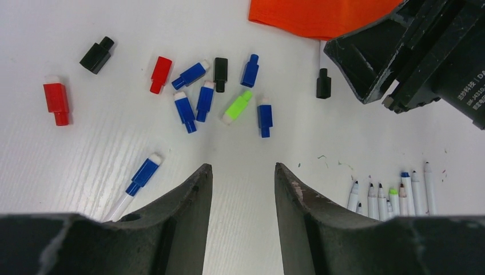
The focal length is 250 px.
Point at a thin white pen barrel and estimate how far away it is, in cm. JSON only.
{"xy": [120, 206], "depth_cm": 21.7}
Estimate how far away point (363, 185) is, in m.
0.30
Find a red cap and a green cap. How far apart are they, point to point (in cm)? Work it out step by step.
Red cap: at (164, 63), depth ≈ 22.9 cm
Green cap: at (236, 108), depth ≈ 24.7 cm
Offset in the image plane ≈ 7.8 cm
Depth offset = 24.7 - 22.9 = 1.8 cm
Total distance = √(offset in the image plane² + depth offset²) = √(7.8² + 1.8²) = 8.0 cm
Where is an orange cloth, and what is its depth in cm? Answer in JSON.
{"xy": [320, 19], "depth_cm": 28.0}
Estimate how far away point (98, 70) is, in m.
0.22
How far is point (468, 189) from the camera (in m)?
0.35
